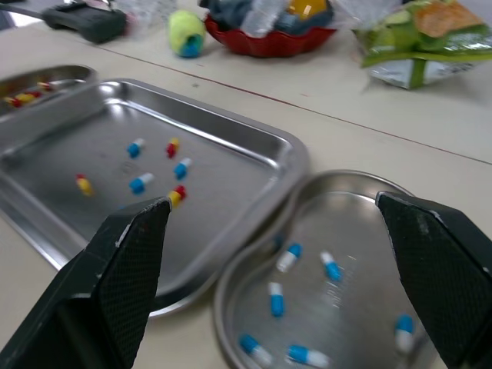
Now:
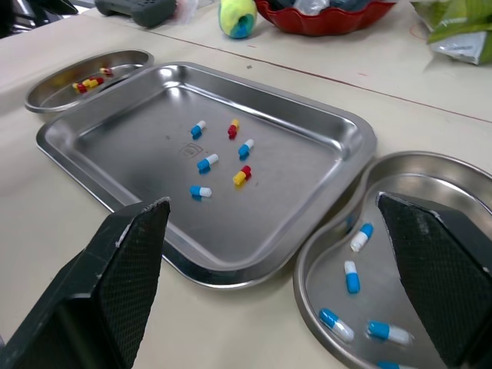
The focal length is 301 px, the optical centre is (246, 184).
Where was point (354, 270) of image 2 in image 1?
[278, 292]
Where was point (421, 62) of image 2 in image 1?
[359, 85]
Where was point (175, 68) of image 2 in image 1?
[117, 84]
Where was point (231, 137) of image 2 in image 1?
[170, 156]
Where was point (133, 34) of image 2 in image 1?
[79, 49]
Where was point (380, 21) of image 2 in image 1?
[323, 46]
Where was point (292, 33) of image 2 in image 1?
[241, 54]
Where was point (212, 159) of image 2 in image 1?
[147, 178]
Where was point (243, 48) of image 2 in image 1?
[191, 67]
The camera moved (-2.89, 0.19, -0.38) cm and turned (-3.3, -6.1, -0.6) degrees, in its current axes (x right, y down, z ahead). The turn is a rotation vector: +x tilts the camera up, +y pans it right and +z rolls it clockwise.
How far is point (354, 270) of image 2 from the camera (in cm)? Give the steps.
Match in image 1: (278, 292)
Lens distortion: small
Corrected for the turn = (278, 292) rotated by (3.3, 6.1, 0.6) degrees = (309, 275)
Parallax in x = 309 - 354 = -45 px
Pixels from centre = 309 - 246 = 63 px
Depth = (focal length · move right - pixels from centre · move ahead) / parallax = (301 · (-2.89) - 63 · (-0.38)) / (-45) = (-869.89 - (-23.94)) / (-45) = -845.95 / (-45) = 18.8 cm
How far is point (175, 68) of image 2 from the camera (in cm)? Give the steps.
Match in image 1: (117, 84)
Lens distortion: small
Corrected for the turn = (117, 84) rotated by (3.3, 6.1, 0.6) degrees = (152, 67)
Parallax in x = 152 - 175 = -23 px
Pixels from centre = 152 - 246 = -94 px
Depth = (focal length · move right - pixels from centre · move ahead) / parallax = (301 · (-2.89) - (-94) · (-0.38)) / (-23) = (-869.89 - 35.72) / (-23) = -905.61 / (-23) = 39.4 cm
